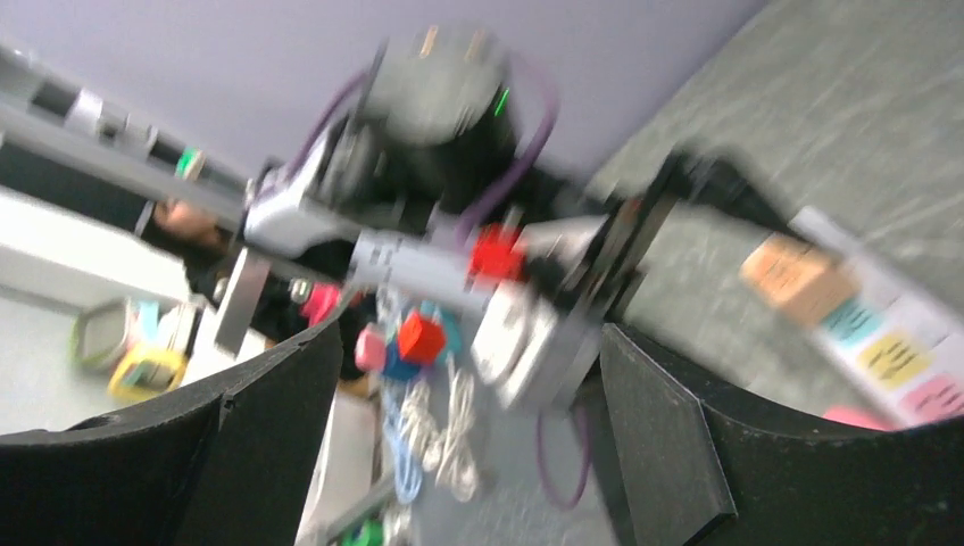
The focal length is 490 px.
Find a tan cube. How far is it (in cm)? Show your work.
Location: (798, 279)
Opposite edges: (763, 244), (830, 312)
Size in the image = sqrt((830 - 763)^2 + (312 - 244)^2) = 95 px
Actual size ≈ 7.7 cm
Depth = focal length * actual size / size in the image = 490 * 7.7 / 95 = 39.7 cm
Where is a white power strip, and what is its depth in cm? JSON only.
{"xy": [888, 336], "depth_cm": 38.0}
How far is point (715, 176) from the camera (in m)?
0.20
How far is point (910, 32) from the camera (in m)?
0.49
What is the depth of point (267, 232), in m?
0.45
